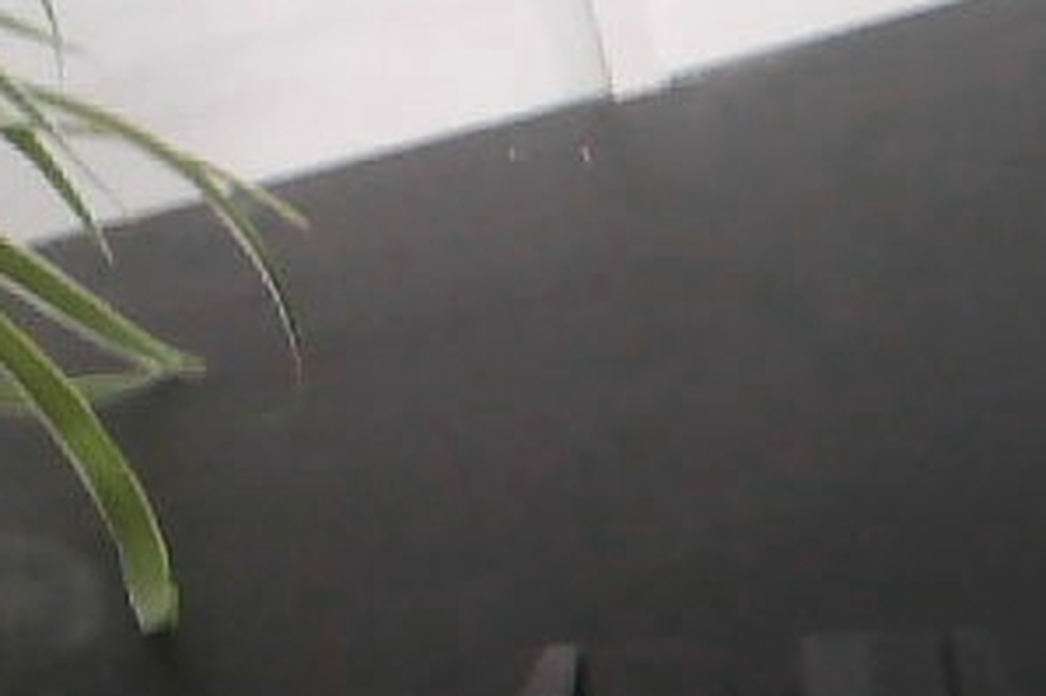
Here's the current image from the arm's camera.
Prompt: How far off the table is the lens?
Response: 24.0 cm

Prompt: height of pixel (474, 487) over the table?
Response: 0.0 cm

